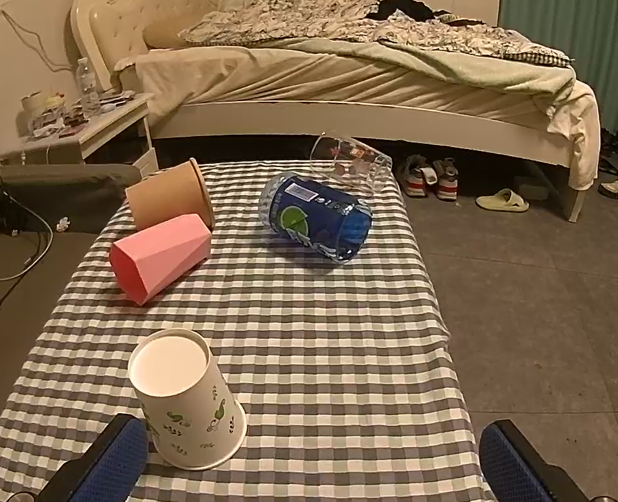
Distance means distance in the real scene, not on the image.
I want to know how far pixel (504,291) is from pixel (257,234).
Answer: About 957 millimeters.
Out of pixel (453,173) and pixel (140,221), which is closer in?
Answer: Pixel (140,221).
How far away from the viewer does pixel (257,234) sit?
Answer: About 470 millimeters.
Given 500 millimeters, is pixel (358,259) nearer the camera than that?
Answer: Yep.
